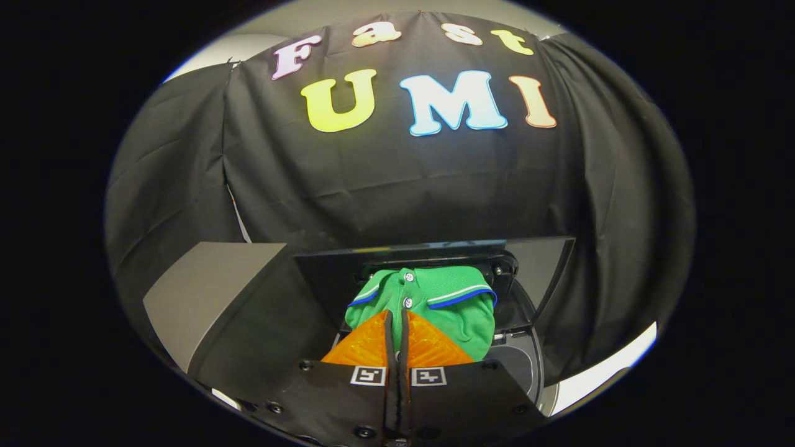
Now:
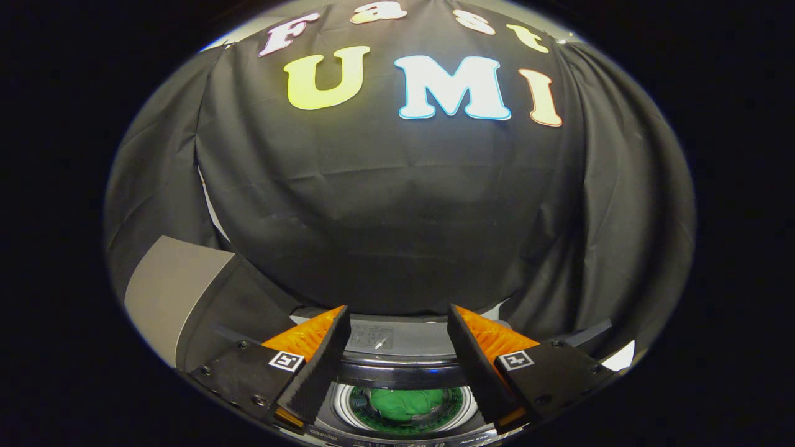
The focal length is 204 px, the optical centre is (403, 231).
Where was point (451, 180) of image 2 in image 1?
[462, 187]
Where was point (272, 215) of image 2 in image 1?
[302, 229]
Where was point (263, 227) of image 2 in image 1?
[294, 241]
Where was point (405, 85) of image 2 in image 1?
[412, 104]
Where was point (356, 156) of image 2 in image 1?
[377, 172]
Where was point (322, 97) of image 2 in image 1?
[341, 120]
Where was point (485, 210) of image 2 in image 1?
[497, 212]
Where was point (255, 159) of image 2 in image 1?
[283, 179]
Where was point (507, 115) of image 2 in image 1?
[504, 123]
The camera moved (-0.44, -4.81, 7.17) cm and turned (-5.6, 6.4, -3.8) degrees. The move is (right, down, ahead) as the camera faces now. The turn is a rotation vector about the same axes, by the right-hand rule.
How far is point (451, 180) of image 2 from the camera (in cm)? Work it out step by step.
Same point in image 1: (462, 187)
Lens distortion: too large to triangulate
Depth ≈ 63.5 cm
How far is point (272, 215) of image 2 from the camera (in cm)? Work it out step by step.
Same point in image 1: (302, 229)
Lens distortion: too large to triangulate
Depth ≈ 71.9 cm
